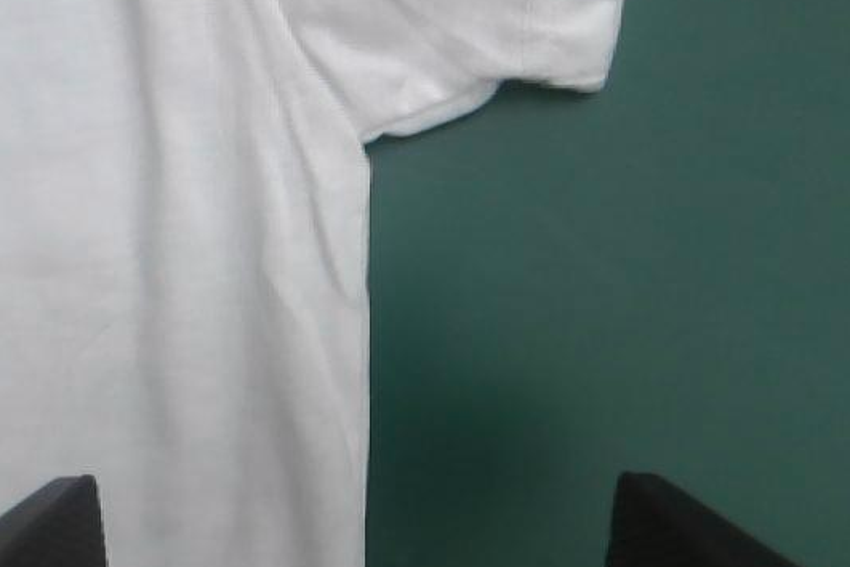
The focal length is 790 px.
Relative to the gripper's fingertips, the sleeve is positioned 2 centimetres to the right, 7 centimetres up and 10 centimetres forward.
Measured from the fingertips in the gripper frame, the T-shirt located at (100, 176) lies 6 centimetres to the left, 4 centimetres up and 9 centimetres forward.
